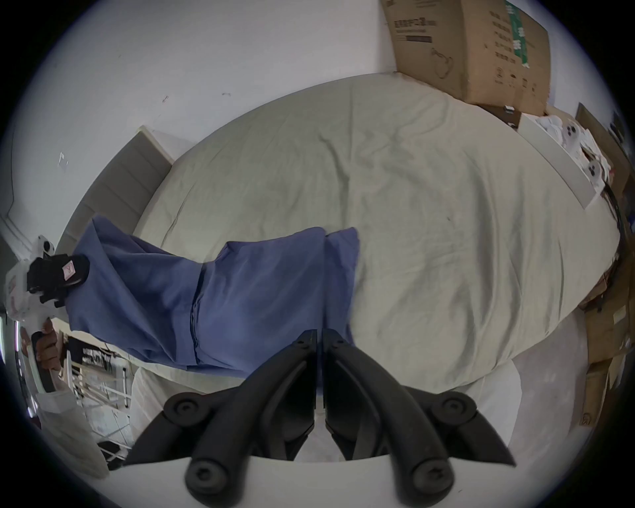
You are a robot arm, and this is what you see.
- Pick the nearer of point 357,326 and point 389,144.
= point 357,326
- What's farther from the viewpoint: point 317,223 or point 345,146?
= point 345,146
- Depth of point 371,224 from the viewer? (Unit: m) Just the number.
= 0.230
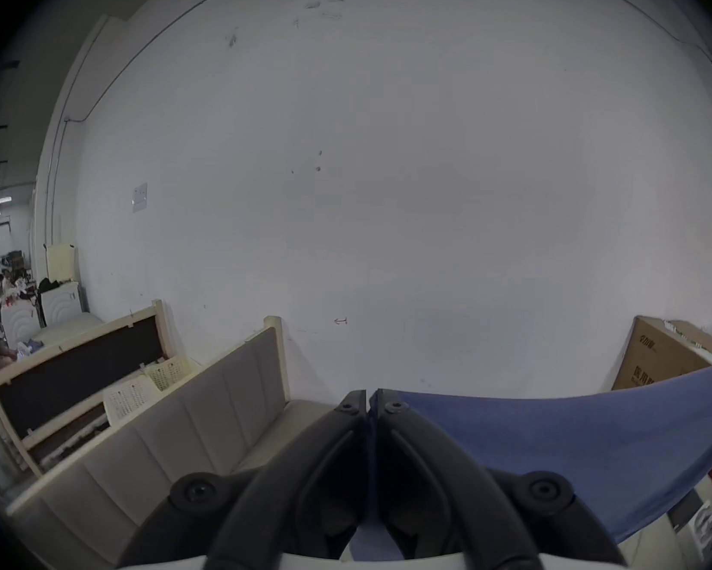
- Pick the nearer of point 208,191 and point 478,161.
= point 478,161
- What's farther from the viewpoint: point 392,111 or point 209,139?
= point 209,139
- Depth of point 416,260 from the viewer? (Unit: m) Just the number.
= 0.772
